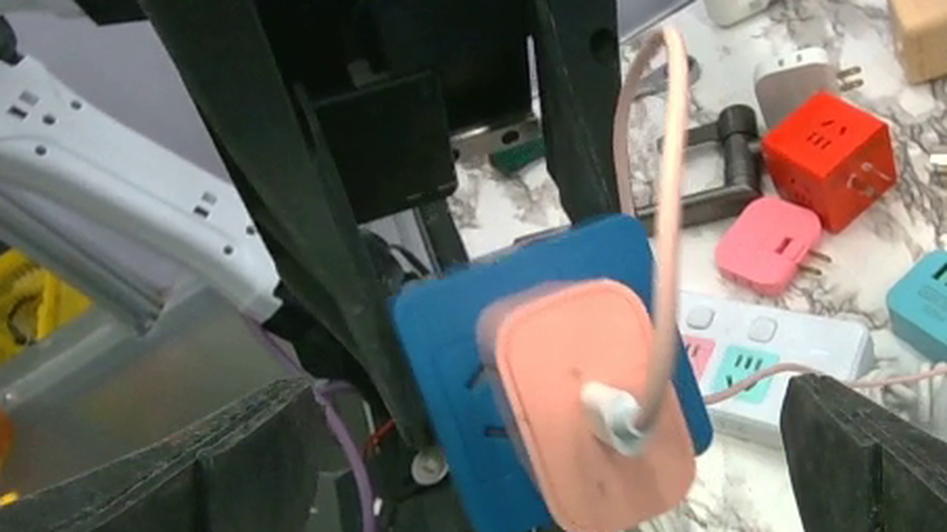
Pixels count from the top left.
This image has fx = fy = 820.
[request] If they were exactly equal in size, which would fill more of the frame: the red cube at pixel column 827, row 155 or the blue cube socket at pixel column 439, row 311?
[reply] The blue cube socket
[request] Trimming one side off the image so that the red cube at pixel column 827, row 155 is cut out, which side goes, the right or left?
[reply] Right
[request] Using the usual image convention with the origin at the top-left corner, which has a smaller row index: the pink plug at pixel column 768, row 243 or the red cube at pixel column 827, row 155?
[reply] The red cube
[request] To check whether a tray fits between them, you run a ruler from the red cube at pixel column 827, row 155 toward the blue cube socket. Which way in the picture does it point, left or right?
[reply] Left
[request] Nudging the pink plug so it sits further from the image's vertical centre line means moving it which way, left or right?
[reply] Right
